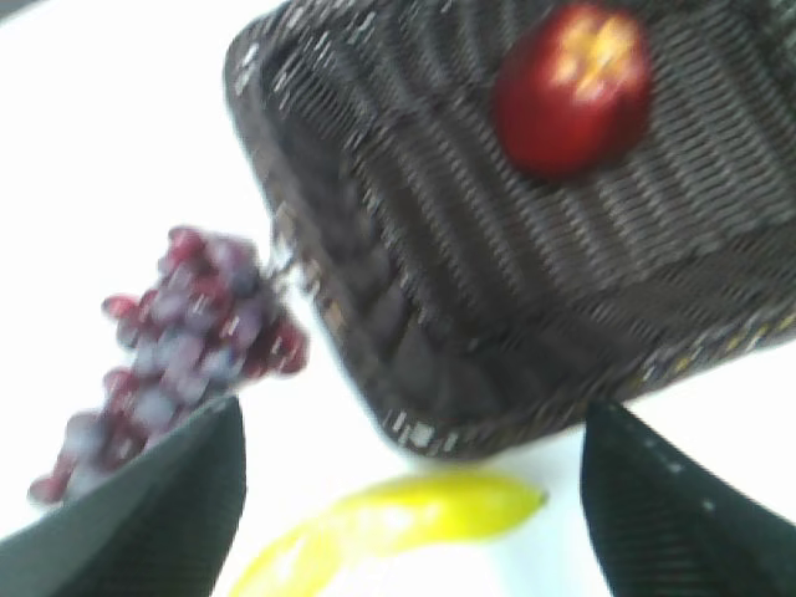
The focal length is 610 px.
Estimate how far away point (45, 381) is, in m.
0.307
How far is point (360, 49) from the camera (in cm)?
30.2
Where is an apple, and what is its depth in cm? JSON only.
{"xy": [572, 90], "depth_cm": 28.3}
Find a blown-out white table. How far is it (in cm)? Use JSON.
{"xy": [112, 151], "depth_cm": 30.8}
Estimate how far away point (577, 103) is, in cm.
28.4
